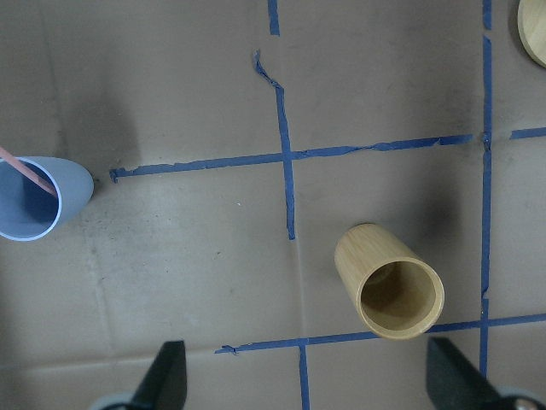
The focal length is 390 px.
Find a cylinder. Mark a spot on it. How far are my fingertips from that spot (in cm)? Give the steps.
Where the fingertips would meet: at (304, 350), depth ≈ 16.0 cm
Cylinder: at (395, 290), depth ≈ 45.1 cm
Ahead = object depth − fingertip depth = 45.1 − 16.0 = 29.1 cm
Right of the fingertips ≈ 12.3 cm
Down from the fingertips ≈ 4.1 cm
Total distance = √(ahead² + right² + down²) = √(29.1² + 12.3² + 4.1²) = 31.9 cm
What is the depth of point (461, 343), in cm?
51.6
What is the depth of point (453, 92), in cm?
45.2
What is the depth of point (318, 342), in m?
0.511
